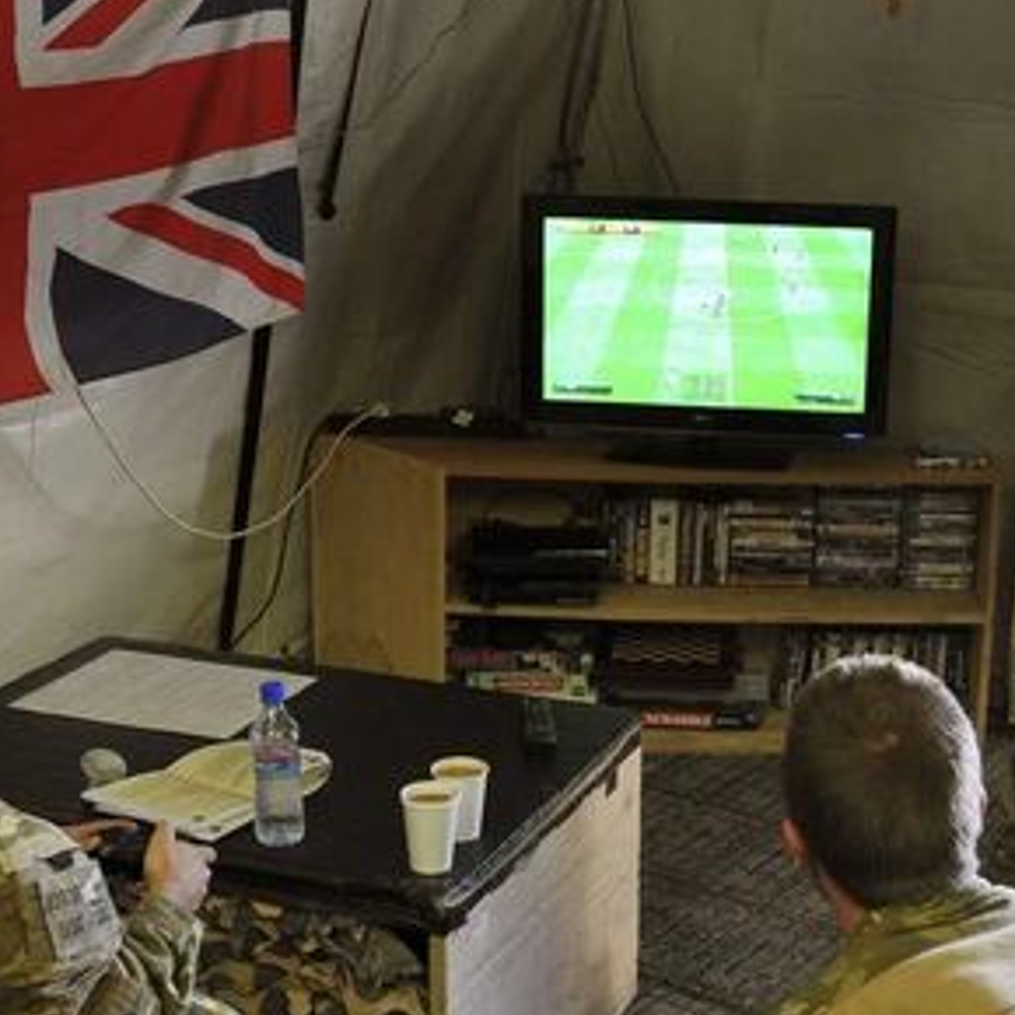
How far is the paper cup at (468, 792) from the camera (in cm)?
253.7
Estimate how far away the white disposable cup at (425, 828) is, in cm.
240.6
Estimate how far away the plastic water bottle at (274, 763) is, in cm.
246.9
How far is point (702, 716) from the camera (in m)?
4.320
